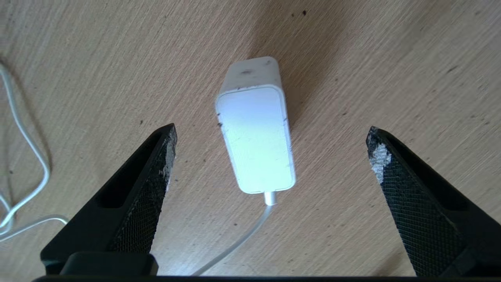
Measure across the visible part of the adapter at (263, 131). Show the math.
Physical size ~ 2.9 cm
Edges: (224, 140), (288, 126)
Size in the image = sqrt((288 - 224)**2 + (140 - 126)**2) = 66 px
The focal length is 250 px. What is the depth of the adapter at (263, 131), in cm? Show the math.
Depth = focal length * physical size / size in the image = 250 * 2.9 / 66 = 11.0 cm
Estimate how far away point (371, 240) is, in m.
0.19
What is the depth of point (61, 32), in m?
0.16
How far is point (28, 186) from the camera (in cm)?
20.3
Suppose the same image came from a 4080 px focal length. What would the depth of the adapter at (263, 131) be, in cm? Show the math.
Depth = focal length * physical size / size in the image = 4080 * 2.9 / 66 = 179.3 cm
